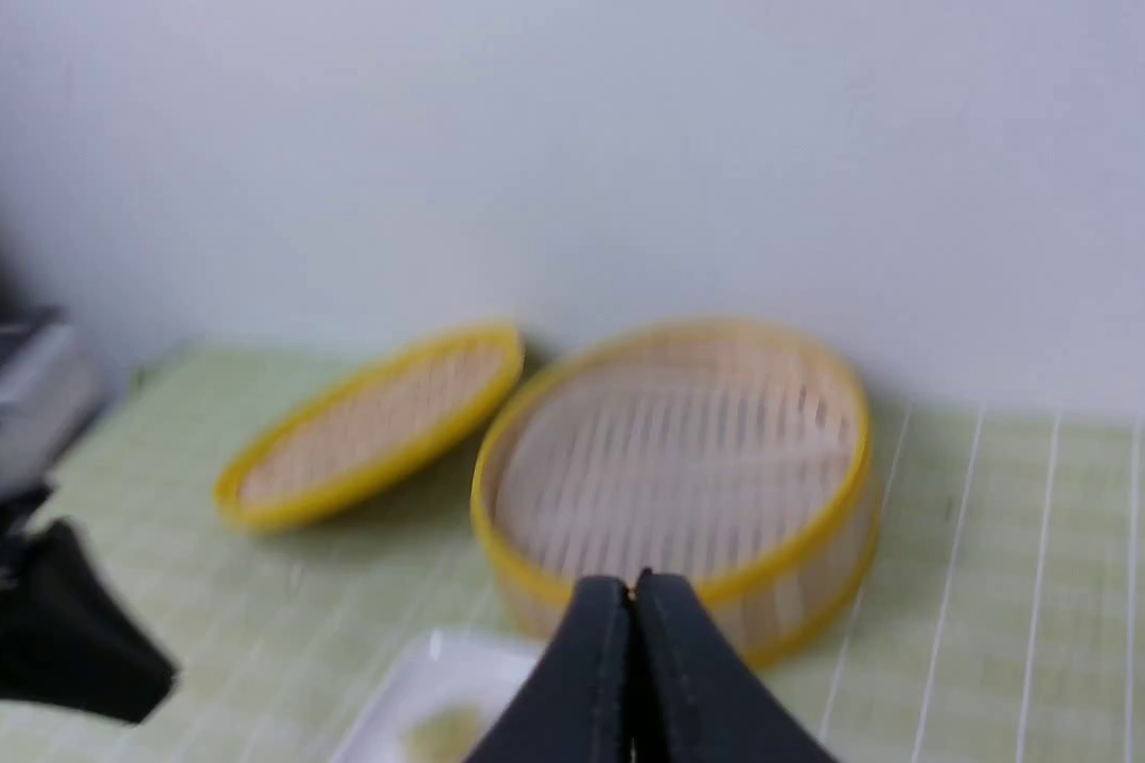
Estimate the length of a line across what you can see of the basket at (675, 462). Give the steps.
Real size ≈ 26.1 cm
Edges: (479, 457), (878, 509)
Size in pixels = √((878 - 479)² + (509 - 457)²) = 402 px
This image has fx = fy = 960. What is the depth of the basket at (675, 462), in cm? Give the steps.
Distance = focal length × real size / size in pixels = 960 × 26.1 / 402 = 62.3 cm
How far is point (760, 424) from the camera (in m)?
0.67
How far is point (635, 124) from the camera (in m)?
0.65
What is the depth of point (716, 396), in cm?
70.4
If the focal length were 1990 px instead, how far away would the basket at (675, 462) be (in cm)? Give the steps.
Distance = focal length × real size / size in pixels = 1990 × 26.1 / 402 = 129.2 cm
